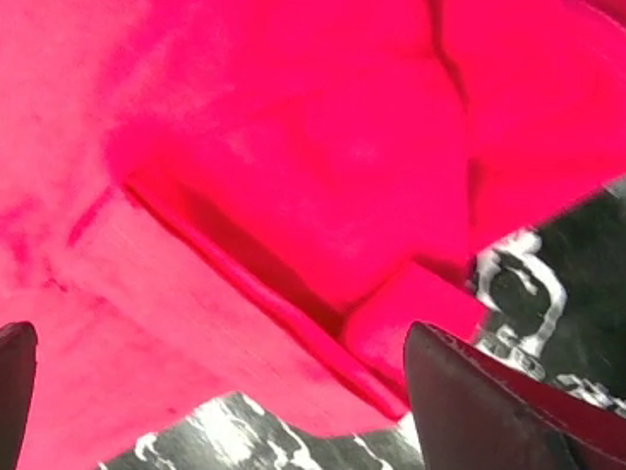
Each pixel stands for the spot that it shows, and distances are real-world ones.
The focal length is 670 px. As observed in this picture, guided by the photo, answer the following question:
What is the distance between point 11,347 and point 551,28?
16.6cm

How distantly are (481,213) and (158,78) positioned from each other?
5.04 inches

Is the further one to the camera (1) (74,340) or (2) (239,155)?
(1) (74,340)

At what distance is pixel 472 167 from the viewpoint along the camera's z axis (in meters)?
0.235

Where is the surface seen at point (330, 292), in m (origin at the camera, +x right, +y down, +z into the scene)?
(0.006, 0.021, 0.250)

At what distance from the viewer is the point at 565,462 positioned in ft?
0.277

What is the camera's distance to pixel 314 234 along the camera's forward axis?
0.808 ft

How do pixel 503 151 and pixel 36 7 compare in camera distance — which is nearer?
pixel 503 151

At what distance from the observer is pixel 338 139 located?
23.8cm

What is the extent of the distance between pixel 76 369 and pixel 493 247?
7.78 inches

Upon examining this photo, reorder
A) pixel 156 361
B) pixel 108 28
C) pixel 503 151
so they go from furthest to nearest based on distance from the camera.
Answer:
pixel 156 361 > pixel 108 28 > pixel 503 151

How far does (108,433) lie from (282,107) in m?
0.188

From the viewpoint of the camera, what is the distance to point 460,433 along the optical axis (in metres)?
0.119

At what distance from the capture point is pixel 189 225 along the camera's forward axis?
241 millimetres

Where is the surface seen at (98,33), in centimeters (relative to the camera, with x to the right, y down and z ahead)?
(-8.5, -8.0, 25.9)

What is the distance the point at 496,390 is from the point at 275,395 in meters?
0.155

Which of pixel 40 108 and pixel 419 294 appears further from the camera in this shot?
pixel 40 108

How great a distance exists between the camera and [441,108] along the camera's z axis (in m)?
0.226

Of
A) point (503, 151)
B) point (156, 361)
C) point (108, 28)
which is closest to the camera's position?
point (503, 151)

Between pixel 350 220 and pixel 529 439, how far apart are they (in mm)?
154

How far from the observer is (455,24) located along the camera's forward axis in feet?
0.716

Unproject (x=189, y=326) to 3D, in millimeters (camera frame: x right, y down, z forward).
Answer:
(-48, 35, 253)

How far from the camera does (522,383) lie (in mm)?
111
